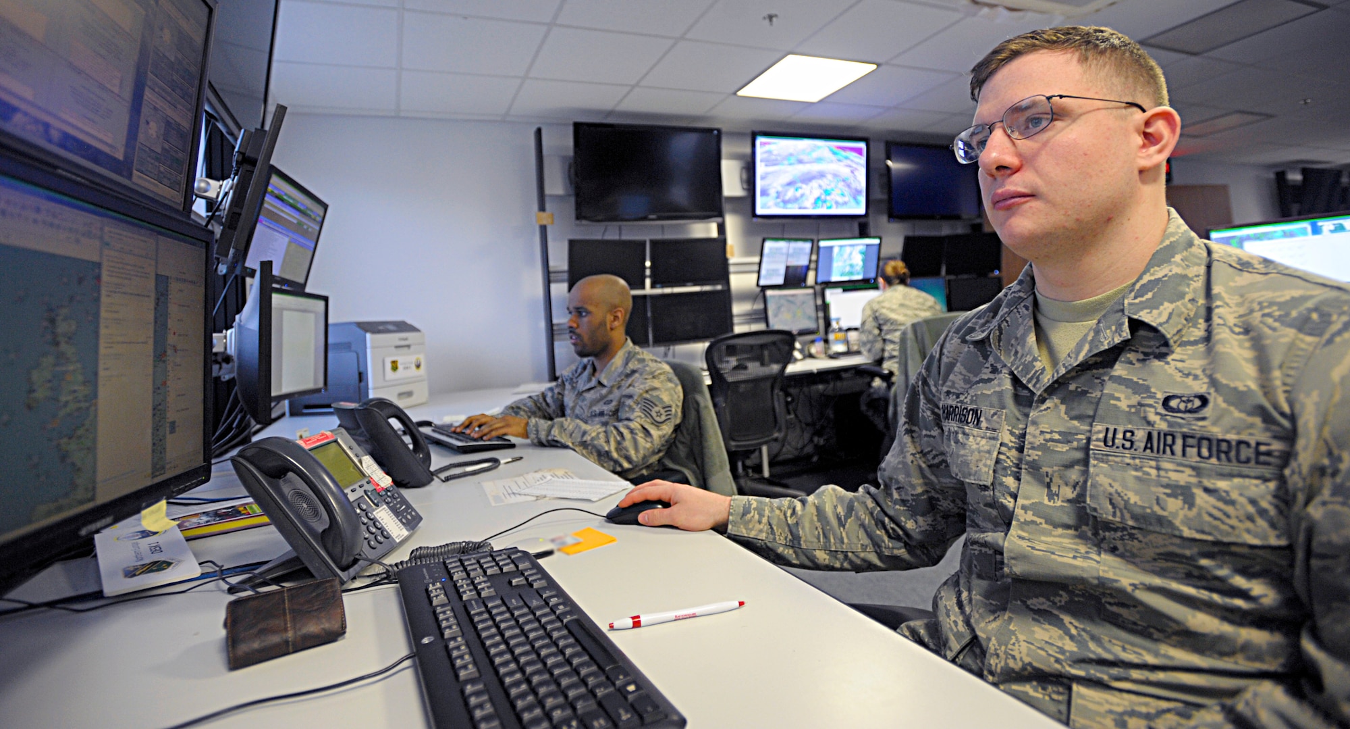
For the white pen with red stripe at pixel (673,615), the width is 1 cm.
Taking its longest dimension, the white pen with red stripe at pixel (673,615) measures about 13 cm.
The estimated depth of the computer monitor at pixel (278,346) from the camera is 157 cm.
